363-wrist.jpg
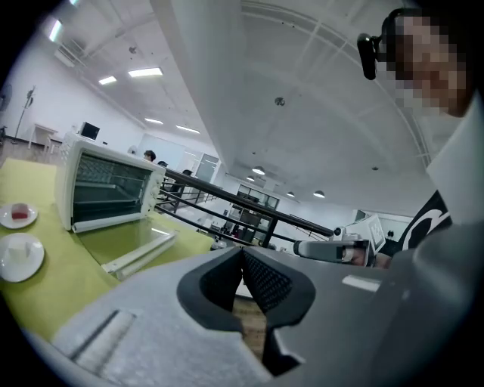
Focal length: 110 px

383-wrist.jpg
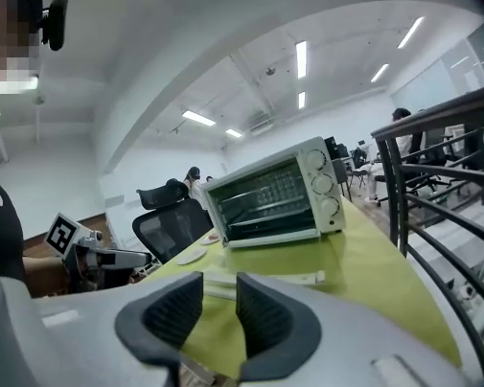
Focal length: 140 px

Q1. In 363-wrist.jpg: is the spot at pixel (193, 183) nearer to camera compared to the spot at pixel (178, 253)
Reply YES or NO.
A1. NO

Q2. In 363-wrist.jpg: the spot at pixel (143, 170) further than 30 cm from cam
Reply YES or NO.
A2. YES

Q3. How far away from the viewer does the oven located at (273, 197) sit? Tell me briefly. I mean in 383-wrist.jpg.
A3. I'd estimate 48.3 cm.

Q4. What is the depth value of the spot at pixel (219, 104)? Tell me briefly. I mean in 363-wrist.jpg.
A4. Close to 184.8 cm.

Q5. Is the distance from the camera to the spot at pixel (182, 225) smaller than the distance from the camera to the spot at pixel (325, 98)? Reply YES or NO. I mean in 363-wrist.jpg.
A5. YES

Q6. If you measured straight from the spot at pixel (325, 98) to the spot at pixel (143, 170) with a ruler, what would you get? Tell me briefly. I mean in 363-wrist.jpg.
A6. About 287.9 cm.

